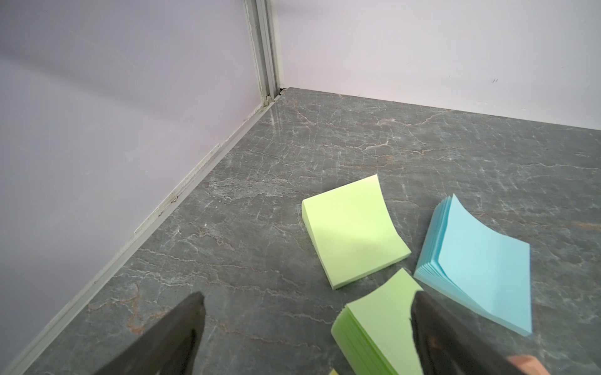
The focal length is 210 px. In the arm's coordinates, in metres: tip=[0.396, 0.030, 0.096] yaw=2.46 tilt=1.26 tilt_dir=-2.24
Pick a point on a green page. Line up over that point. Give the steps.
Green page: pixel (357, 242)
Where the gripper would land: (306, 346)
Error right in the image ≈ 0.048 m
Error up in the image ≈ 0.071 m
Image right, in the arm's axes = (cos(yaw), sin(yaw)) = (cos(2.46), sin(2.46)) = (-0.777, 0.630)
Image up, in the arm's axes = (-sin(yaw), cos(yaw)) = (-0.630, -0.777)
Move = error right × image right + error up × image up = 0.048 × (-0.777, 0.630) + 0.071 × (-0.630, -0.777) = (-0.082, -0.025) m
Goal = tip + move = (0.396, 0.030) + (-0.082, -0.025) = (0.314, 0.005) m
Length of the move = √((-0.082)² + (-0.025)²) = 0.086 m
Already lined up (within 0.02 m)? 0.086 ≥ 0.02, so no
